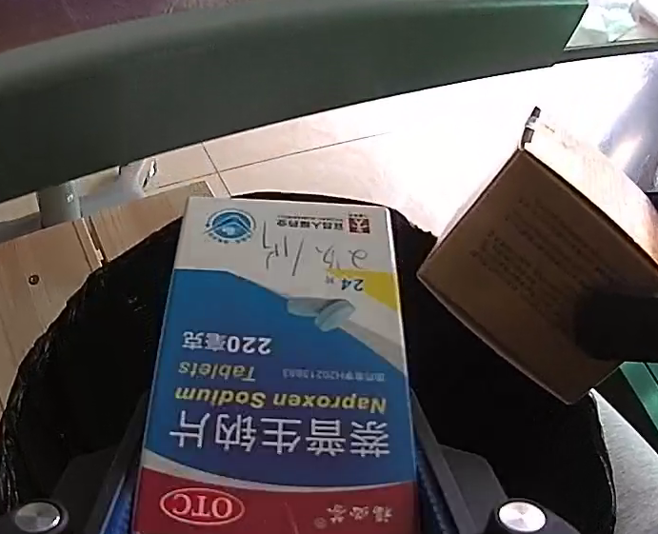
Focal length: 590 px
[request] State how much farther from the camera point <354, 128> is than point <542, 209>.
[reply] 120.1 cm
[request] Find the depth of the blue box at <281, 381>.
[reply] 9.9 cm
[request] What's the depth of point <227, 283> in this frame?
[reply] 11.1 cm
[request] Distance between the blue box at <281, 381> and point <362, 387> please
[reply] 1.4 cm
